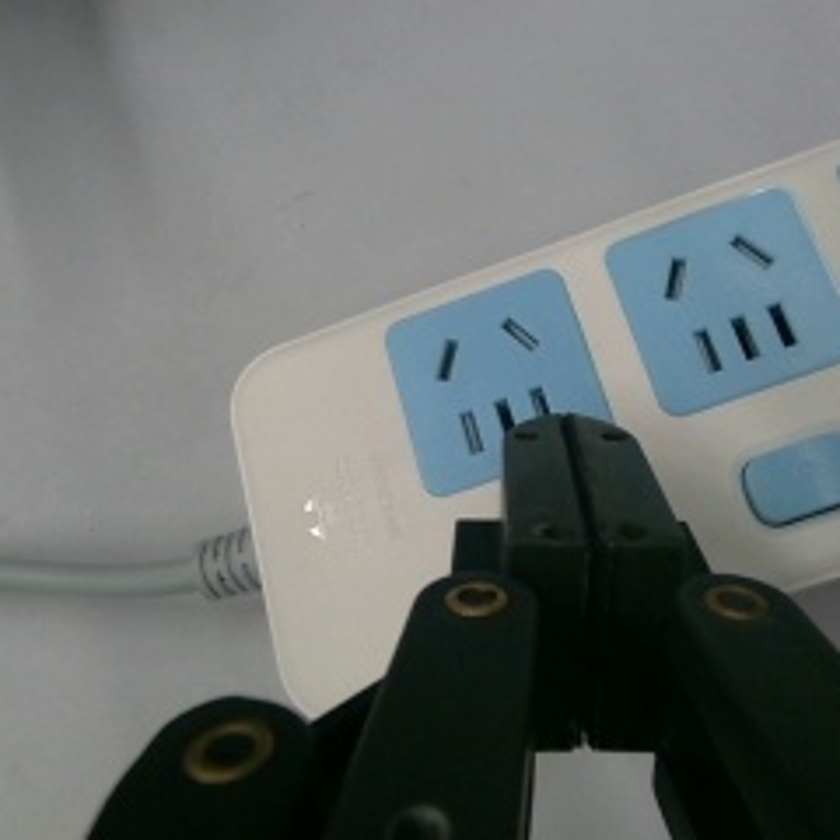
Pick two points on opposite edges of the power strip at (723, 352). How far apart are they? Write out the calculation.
True size ≈ 6.9 cm
Edges: (677, 200), (795, 584)
Size in the image = sqrt((795 - 677)^2 + (584 - 200)^2) = 402 px
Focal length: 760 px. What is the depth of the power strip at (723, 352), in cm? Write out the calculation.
Distance = focal length * true size / size in the image = 760 * 6.9 / 402 = 13.0 cm
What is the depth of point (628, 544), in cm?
7.1
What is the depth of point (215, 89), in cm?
21.6
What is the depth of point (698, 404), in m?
0.125
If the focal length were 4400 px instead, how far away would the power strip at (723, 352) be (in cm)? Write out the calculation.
Distance = focal length * true size / size in the image = 4400 * 6.9 / 402 = 75.5 cm
